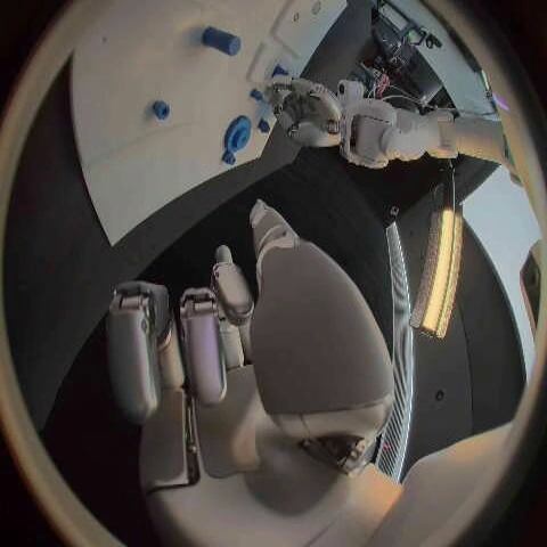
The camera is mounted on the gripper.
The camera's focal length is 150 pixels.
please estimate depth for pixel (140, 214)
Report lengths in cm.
17.1
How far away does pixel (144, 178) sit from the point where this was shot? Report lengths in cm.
14.0
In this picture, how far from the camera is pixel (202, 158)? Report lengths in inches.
8.5
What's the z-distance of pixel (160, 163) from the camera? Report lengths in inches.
5.9
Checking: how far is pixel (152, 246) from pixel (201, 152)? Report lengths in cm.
17.2
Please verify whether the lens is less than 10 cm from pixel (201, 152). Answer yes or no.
no
